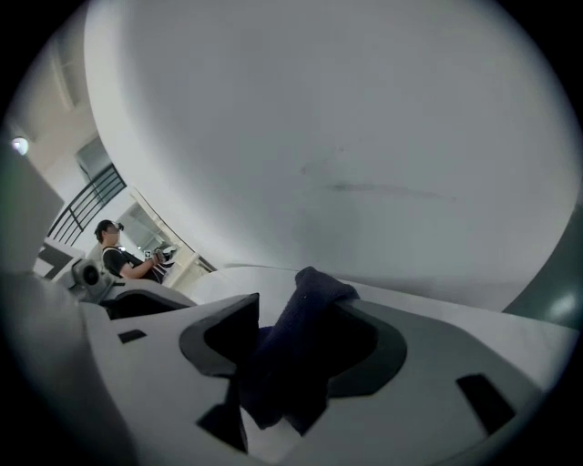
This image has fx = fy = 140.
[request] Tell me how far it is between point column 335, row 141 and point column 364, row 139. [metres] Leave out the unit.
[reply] 0.015
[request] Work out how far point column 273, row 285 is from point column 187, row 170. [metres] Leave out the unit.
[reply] 0.216
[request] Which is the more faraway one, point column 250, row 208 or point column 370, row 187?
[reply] point column 250, row 208
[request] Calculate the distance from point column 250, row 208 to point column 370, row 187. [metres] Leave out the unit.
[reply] 0.118
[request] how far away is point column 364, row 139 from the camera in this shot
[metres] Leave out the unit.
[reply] 0.056
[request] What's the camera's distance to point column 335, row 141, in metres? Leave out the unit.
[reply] 0.064
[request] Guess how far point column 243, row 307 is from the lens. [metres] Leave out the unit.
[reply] 0.069
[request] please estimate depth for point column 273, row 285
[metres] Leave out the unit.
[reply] 0.214
